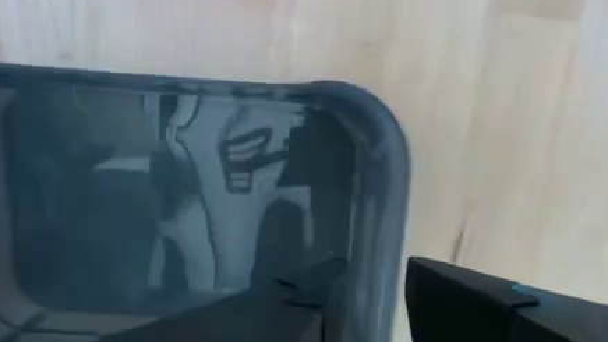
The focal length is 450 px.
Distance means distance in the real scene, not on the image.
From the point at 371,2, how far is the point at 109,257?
0.189 metres

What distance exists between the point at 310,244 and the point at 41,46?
0.164 metres

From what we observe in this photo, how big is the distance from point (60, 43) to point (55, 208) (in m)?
0.082

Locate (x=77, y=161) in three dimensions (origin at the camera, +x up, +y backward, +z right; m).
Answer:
(0.004, -0.238, -0.114)

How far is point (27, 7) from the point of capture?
23.1cm

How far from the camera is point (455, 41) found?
0.228 metres

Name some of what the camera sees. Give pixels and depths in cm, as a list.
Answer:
- dark grey basket (151, 201): 23.8 cm

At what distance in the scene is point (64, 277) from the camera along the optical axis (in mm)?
247

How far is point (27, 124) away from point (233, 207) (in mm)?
110

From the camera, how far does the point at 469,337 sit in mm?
68

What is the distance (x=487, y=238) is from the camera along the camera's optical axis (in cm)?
24.2

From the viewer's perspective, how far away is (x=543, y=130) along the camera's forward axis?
0.233m

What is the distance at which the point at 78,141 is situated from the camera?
0.236 m

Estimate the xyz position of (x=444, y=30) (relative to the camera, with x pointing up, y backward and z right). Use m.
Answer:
(0.070, -0.227, 0.071)

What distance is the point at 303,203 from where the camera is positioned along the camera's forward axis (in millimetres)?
235
